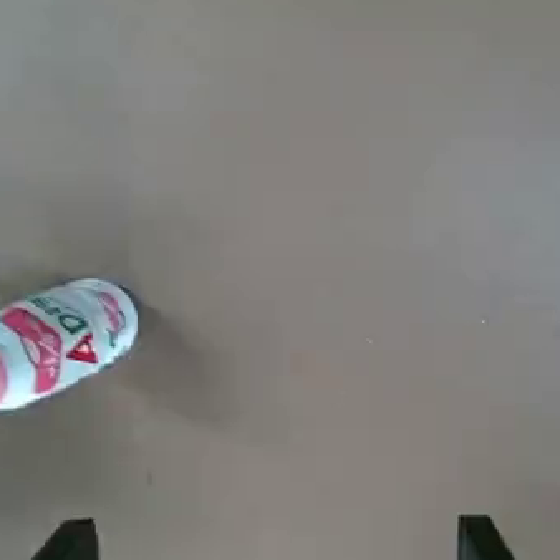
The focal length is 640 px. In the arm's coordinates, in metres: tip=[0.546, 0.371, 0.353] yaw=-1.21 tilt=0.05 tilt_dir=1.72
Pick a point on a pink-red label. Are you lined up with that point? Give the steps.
Pink-red label: pixel (42, 345)
Going straight down, the gripper lands at: (329, 323)
Error right in the image ≈ -0.149 m
Error up in the image ≈ 0.010 m (as if seen from straight overhead; perspective puts the point's pixel below the landing spot)
Image right, in the arm's axes = (cos(yaw), sin(yaw)) = (cos(-1.21), sin(-1.21)) = (0.353, -0.936)
Image up, in the arm's axes = (-sin(yaw), cos(yaw)) = (0.936, 0.353)
Move = error right × image right + error up × image up = -0.149 × (0.353, -0.936) + 0.010 × (0.936, 0.353) = (-0.043, 0.143) m
Goal = tip + move = (0.546, 0.371) + (-0.043, 0.143) = (0.503, 0.514) m
Length of the move = √((-0.043)² + 0.143²) = 0.149 m
Lined up (within 0.02 m)? 0.149 ≥ 0.02, so no
